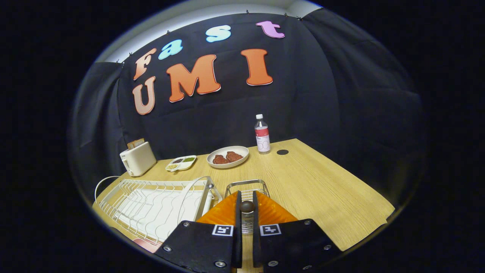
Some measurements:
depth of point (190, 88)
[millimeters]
613 mm.
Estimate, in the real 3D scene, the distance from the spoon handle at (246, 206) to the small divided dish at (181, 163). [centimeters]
54.6 cm.
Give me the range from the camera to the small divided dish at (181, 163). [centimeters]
54.1 cm.
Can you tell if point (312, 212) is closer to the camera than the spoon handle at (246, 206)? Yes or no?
No.
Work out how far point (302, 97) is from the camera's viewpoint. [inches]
25.4 in.
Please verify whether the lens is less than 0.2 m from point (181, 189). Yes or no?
No.
